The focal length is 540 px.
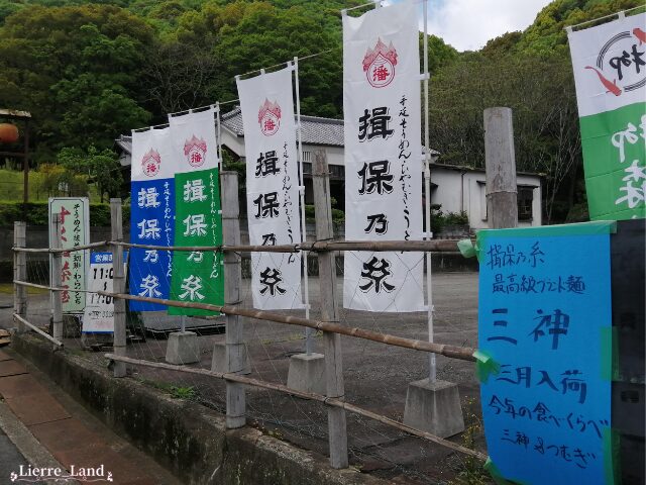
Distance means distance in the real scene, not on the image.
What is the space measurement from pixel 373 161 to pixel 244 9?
130ft

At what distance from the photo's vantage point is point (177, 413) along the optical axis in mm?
4023

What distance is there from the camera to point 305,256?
5609 millimetres

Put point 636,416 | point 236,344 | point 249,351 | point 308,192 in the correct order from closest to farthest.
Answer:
point 636,416 → point 236,344 → point 249,351 → point 308,192

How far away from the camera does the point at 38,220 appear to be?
17.5m

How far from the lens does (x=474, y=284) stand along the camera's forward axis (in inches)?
678

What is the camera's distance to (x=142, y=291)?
21.8 ft

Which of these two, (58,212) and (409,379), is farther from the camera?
(58,212)

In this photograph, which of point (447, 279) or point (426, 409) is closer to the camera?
point (426, 409)

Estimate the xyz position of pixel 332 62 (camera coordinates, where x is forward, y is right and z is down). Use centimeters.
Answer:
(3088, 55, -1027)

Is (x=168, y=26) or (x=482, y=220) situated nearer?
(x=482, y=220)

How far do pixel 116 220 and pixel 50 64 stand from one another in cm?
2661

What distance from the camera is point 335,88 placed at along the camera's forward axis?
32.0 metres

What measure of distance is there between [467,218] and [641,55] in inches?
885

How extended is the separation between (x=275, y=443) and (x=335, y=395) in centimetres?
62

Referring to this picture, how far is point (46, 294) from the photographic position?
1422cm

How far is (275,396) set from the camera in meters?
4.69

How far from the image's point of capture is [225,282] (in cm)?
372

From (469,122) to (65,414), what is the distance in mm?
26239

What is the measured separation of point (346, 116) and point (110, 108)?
82.6 ft

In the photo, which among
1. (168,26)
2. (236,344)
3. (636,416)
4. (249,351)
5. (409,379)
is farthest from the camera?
(168,26)

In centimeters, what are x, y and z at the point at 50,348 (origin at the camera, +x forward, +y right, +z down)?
(648, -326, 126)

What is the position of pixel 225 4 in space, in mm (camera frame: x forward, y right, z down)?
(45125, -8112, -19796)
